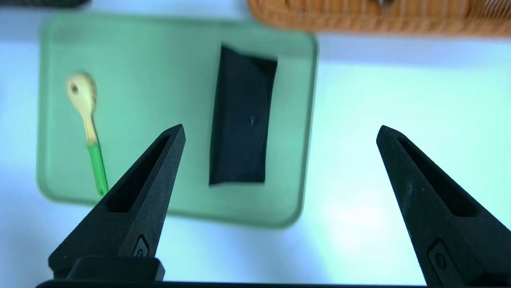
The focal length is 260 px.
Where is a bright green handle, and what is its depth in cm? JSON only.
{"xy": [94, 151], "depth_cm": 35.9}
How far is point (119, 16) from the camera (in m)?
0.35
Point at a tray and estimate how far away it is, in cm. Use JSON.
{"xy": [148, 56], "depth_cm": 35.4}
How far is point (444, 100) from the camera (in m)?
0.32
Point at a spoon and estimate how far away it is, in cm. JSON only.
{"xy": [80, 86], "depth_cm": 34.3}
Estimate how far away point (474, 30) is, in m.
0.24
